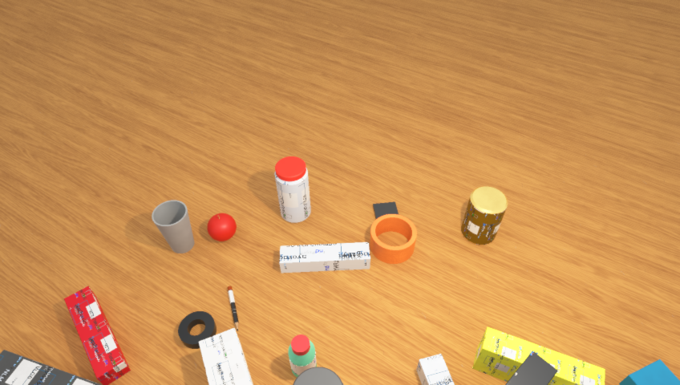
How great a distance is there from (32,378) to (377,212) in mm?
707

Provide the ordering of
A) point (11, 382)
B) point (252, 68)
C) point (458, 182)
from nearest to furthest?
point (11, 382) → point (458, 182) → point (252, 68)

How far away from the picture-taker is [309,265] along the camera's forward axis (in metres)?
0.922

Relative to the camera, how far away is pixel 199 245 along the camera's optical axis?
38.94 inches

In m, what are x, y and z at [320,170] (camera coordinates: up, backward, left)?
(0.055, -1.142, 0.049)

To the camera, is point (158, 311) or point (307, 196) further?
point (307, 196)

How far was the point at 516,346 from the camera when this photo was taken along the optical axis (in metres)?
0.743

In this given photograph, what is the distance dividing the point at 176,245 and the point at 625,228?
96.5 centimetres

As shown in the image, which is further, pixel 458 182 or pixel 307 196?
pixel 458 182

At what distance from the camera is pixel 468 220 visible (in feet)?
3.133

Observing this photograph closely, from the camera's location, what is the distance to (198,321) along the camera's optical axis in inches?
33.68

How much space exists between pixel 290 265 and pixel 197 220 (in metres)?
0.263

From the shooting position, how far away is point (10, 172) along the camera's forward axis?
3.757ft

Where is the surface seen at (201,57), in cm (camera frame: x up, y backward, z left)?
(44.2, -150.8, 45.2)

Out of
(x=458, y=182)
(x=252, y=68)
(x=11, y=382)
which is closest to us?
(x=11, y=382)

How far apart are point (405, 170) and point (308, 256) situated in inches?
14.25

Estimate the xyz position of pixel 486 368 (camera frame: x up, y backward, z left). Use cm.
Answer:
(-29.8, -78.2, -24.8)

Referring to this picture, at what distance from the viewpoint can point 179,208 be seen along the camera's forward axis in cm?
94.8

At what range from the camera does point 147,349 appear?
831 millimetres

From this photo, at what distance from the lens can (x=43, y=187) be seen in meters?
1.110

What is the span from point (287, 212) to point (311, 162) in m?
0.206

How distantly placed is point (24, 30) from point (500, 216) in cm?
173.2

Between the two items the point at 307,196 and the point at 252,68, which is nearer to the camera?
the point at 307,196
